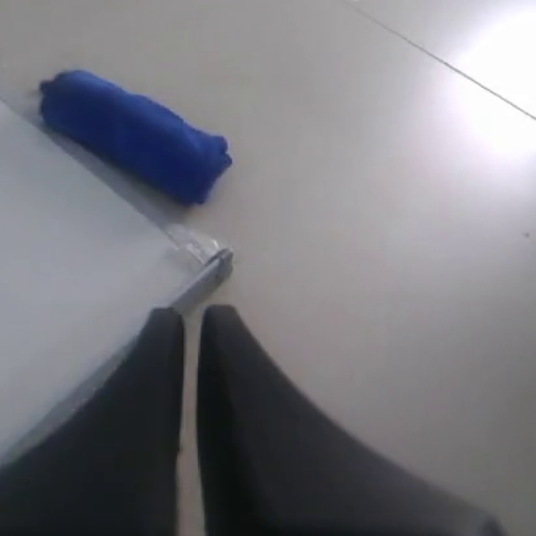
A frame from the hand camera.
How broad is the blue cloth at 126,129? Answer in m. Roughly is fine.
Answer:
0.06
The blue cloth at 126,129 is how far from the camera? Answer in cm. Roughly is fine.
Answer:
52
